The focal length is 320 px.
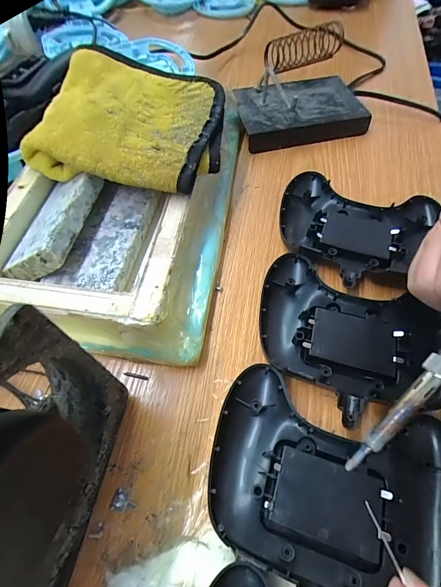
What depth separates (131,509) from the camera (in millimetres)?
168

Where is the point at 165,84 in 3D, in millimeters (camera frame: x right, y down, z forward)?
(-48, -183, 280)

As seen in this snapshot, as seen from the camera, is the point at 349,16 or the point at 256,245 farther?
the point at 349,16

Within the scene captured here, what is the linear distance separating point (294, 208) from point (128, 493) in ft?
0.79

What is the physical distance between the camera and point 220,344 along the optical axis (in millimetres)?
215

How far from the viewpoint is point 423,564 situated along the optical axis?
0.15 metres

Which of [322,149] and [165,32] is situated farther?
[165,32]

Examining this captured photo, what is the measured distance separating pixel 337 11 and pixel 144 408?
2.105 ft

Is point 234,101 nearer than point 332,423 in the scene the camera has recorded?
No

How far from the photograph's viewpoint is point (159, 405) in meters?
0.20

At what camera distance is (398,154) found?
12.60 inches

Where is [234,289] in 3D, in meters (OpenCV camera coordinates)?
(0.010, -0.003, 0.239)

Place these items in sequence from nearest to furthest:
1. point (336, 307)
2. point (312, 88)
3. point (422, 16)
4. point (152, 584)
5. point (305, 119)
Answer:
point (152, 584)
point (336, 307)
point (305, 119)
point (312, 88)
point (422, 16)

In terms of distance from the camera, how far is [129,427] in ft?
0.62

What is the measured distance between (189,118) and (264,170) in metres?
0.09

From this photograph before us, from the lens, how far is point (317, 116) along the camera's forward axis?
323 millimetres

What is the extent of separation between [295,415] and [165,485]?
8.1 cm

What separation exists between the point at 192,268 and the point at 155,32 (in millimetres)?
477

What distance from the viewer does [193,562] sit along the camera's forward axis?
0.16m

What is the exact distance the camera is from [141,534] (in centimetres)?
16.2

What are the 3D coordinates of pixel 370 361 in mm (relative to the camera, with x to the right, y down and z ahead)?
(91, 41, 194)

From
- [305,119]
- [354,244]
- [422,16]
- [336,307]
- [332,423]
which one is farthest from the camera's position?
[422,16]

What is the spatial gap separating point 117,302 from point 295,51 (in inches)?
13.07
